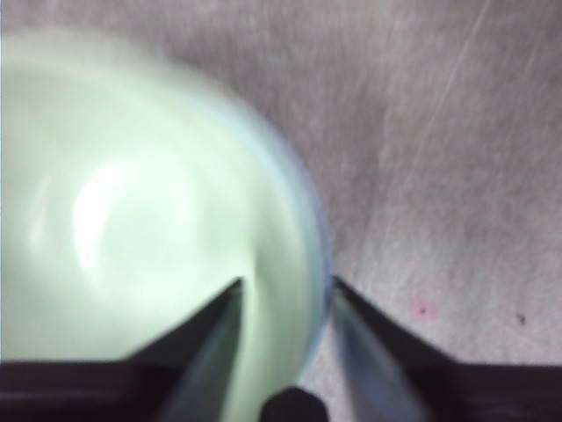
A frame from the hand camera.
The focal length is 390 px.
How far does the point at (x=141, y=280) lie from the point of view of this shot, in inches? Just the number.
6.5
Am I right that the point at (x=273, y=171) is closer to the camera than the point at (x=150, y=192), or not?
Yes.
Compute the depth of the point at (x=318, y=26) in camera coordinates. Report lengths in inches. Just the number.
7.3
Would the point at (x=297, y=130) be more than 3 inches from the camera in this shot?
Yes.
